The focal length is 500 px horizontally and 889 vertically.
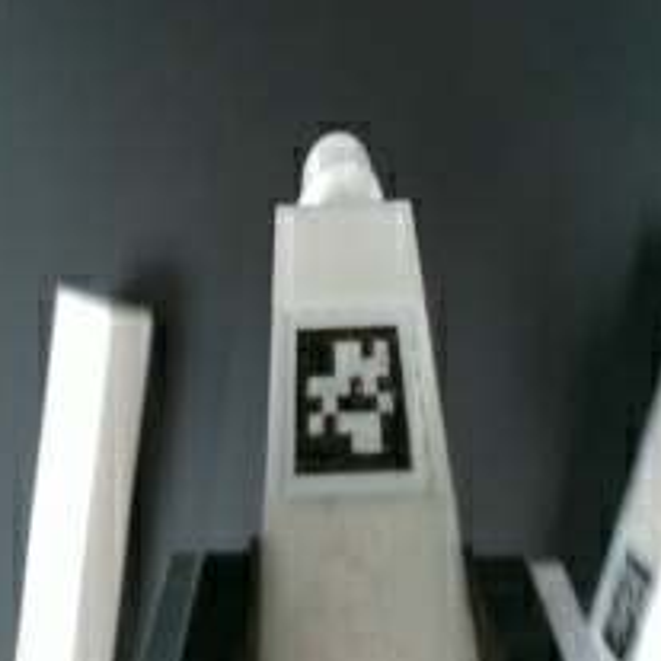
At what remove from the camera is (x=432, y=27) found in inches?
7.58

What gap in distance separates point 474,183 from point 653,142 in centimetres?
6.2

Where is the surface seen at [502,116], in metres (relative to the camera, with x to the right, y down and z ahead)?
(0.064, -0.045, 0.188)

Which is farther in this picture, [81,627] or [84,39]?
[84,39]

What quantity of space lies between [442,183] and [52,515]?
154 millimetres

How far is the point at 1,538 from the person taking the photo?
207 millimetres

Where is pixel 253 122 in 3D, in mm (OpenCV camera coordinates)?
(-31, -47, 200)

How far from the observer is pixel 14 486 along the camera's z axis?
0.21m

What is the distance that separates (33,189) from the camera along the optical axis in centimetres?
21.1

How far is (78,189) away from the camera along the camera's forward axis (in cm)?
20.9

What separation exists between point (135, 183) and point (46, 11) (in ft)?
0.20

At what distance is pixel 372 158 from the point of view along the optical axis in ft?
0.64

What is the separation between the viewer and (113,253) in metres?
0.21

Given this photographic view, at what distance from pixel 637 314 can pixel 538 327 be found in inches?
1.31

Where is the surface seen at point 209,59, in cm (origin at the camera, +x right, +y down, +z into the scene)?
(-4.9, -6.2, 20.4)

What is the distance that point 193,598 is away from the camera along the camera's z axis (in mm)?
77

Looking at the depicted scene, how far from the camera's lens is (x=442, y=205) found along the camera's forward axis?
7.48 inches

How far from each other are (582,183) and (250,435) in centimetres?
13.4

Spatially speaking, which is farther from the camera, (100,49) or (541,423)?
(100,49)

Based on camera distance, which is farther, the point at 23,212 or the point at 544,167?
the point at 23,212

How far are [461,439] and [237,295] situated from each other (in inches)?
3.58
